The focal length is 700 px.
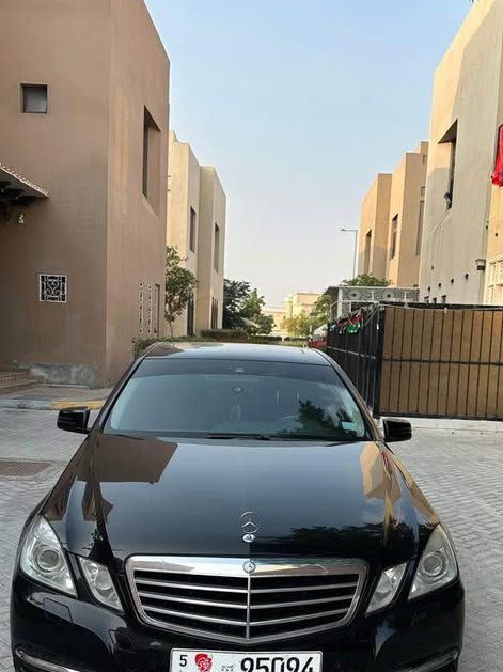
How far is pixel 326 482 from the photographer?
313 centimetres

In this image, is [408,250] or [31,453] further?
[408,250]

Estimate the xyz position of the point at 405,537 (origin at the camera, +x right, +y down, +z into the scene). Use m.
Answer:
(0.63, 0.82, 2.77)

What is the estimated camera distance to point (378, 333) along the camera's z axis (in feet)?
43.8

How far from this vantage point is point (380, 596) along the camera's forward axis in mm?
2594

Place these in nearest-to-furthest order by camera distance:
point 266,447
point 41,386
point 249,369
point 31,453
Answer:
point 266,447
point 249,369
point 31,453
point 41,386

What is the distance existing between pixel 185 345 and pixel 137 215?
1772cm

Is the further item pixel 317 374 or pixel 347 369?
pixel 347 369

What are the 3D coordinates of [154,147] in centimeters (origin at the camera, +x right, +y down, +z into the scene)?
(-337, -649, 2539)

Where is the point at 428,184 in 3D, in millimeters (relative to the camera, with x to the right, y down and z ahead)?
(6428, -5438, 25869)

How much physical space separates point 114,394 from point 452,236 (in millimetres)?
18684

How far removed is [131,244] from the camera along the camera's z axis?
21487 mm

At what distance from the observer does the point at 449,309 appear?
1301 centimetres

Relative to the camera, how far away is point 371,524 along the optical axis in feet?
9.15

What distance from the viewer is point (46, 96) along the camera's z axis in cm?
1836

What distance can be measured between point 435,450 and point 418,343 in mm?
3219

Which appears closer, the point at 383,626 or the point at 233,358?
the point at 383,626

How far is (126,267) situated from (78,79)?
507cm

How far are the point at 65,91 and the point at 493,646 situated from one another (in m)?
17.5

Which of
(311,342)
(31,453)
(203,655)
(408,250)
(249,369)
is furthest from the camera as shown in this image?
(408,250)

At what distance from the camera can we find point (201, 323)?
48282 mm

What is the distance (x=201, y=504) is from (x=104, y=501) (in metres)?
0.43

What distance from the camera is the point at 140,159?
22.4m
